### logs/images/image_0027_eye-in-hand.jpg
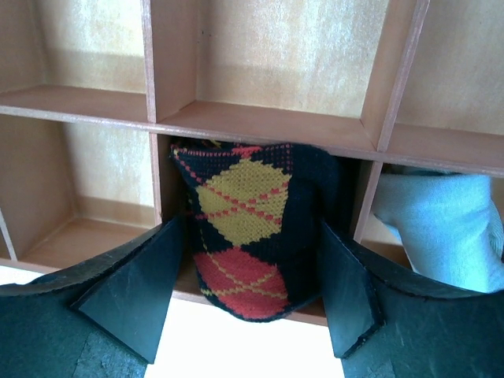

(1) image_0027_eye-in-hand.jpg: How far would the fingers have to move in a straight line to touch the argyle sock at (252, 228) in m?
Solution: 0.035
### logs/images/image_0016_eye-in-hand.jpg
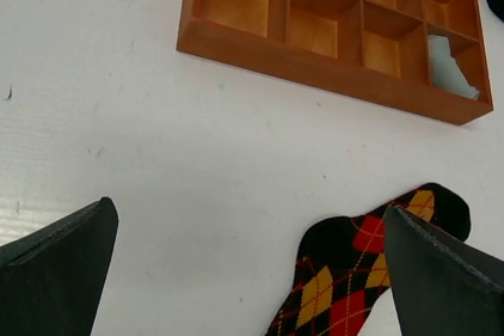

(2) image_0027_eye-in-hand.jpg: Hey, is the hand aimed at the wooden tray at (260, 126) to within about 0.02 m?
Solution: no
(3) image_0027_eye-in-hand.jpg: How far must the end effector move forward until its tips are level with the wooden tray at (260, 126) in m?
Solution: 0.017
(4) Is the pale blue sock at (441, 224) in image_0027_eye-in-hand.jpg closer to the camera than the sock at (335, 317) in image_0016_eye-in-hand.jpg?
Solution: yes
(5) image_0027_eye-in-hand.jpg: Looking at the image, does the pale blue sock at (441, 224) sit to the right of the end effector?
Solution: yes
